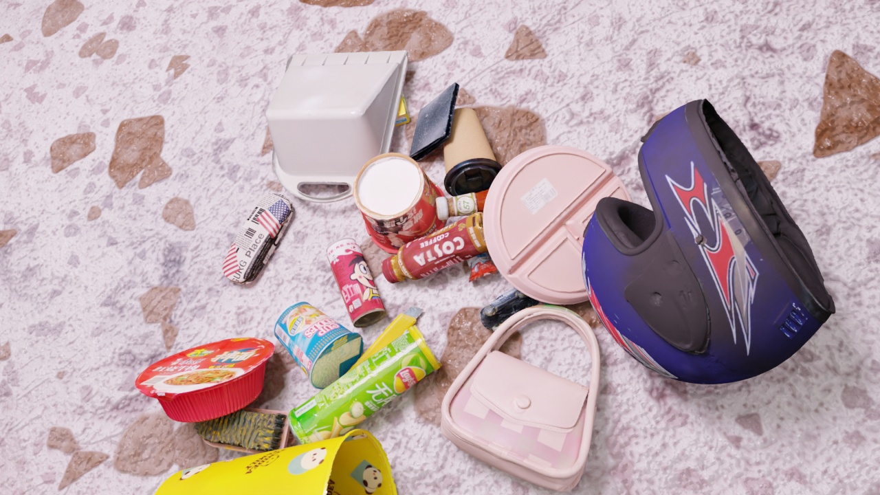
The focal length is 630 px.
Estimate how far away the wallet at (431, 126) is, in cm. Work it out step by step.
Edge pixels: (456, 83), (414, 159)
Physical size parallel to the image plane ~ 13.9 cm
Size in the image = sqrt((456 - 414)**2 + (159 - 83)**2) = 87 px
Distance from the camera = focal length * physical size / size in the image = 630 * 13.9 / 87 = 100.7 cm
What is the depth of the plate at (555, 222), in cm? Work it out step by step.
Edge pixels: (579, 149), (518, 290)
Physical size parallel to the image plane ~ 21.5 cm
Size in the image = sqrt((579 - 518)**2 + (290 - 149)**2) = 154 px
Distance from the camera = focal length * physical size / size in the image = 630 * 21.5 / 154 = 88.0 cm
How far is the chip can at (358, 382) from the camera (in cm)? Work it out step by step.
Edge pixels: (295, 437), (427, 344)
Physical size parallel to the image plane ~ 22.5 cm
Size in the image = sqrt((427 - 295)**2 + (437 - 344)**2) = 161 px
Distance from the camera = focal length * physical size / size in the image = 630 * 22.5 / 161 = 88.0 cm
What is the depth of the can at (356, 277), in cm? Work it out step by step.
Edge pixels: (339, 240), (371, 324)
Physical size parallel to the image plane ~ 13.8 cm
Size in the image = sqrt((371 - 339)**2 + (324 - 240)**2) = 90 px
Distance from the camera = focal length * physical size / size in the image = 630 * 13.8 / 90 = 96.6 cm
